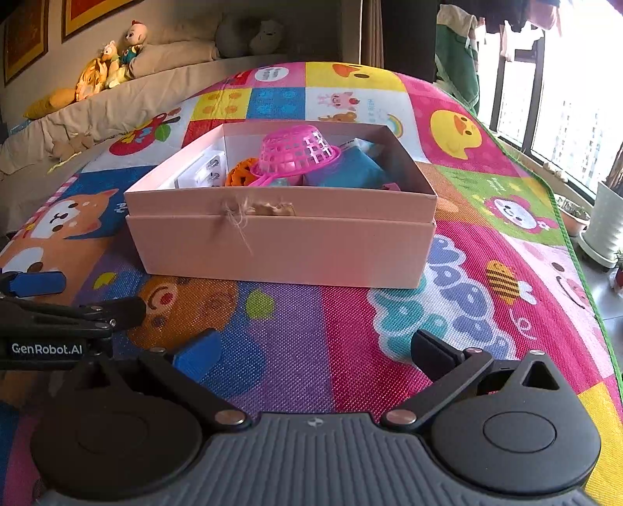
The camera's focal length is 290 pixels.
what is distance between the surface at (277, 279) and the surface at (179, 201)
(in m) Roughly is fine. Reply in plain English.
Between the surface at (277, 279) and the surface at (179, 201), the distance is 0.08m.
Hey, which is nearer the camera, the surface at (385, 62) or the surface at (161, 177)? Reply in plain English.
The surface at (385, 62) and the surface at (161, 177) differ in depth, and the closer of them is the surface at (161, 177).
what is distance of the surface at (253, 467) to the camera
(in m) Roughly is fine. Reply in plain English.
The range from the camera to the surface at (253, 467) is 0.04m.
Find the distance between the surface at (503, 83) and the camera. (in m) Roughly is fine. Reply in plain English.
The surface at (503, 83) sits 2.13m from the camera.
